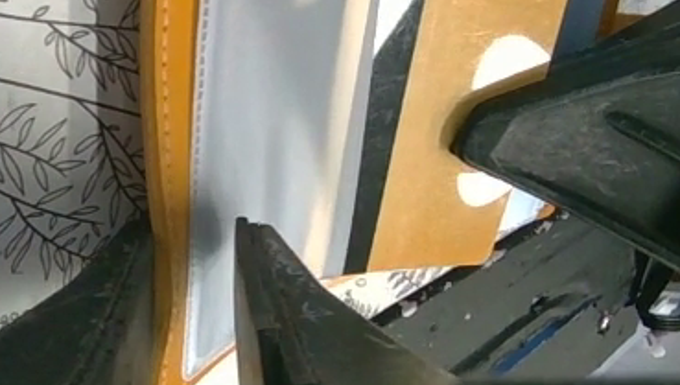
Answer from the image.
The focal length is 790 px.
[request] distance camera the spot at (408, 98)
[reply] 0.176 metres
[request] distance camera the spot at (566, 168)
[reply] 0.195 metres
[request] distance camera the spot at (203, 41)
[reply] 0.127 metres
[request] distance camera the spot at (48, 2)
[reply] 0.113 metres
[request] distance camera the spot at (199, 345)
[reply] 0.158 metres
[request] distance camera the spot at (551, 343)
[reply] 0.359 metres
